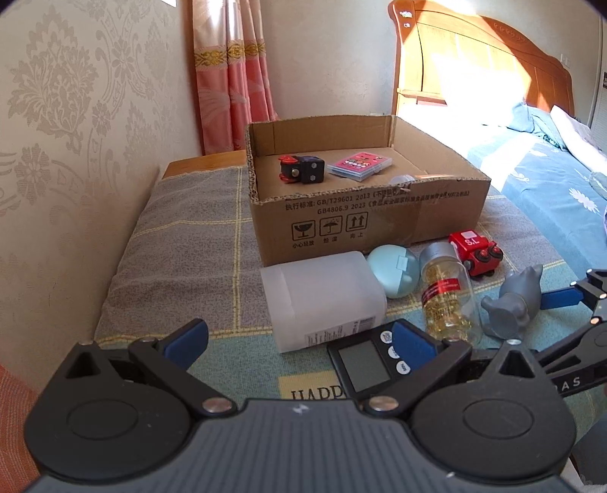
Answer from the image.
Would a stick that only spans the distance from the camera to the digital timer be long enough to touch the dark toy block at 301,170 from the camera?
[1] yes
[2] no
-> 2
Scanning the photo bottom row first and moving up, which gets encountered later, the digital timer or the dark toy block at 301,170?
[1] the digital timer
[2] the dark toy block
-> 2
